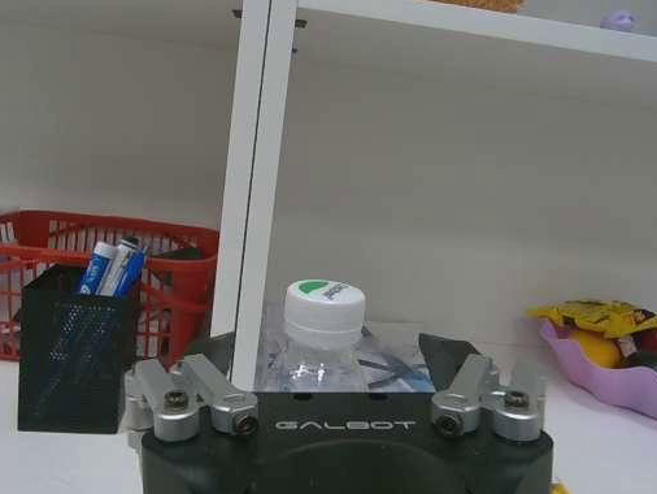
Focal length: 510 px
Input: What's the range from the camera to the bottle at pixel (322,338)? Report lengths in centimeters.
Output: Around 20.0 cm.
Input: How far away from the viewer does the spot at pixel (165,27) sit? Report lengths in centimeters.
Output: Around 48.5 cm.
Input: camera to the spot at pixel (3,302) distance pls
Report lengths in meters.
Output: Around 0.440 m.
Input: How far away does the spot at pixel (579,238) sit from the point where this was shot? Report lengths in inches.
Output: Around 26.7 in.
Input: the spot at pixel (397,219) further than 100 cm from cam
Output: No.
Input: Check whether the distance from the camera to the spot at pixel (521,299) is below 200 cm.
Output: Yes.
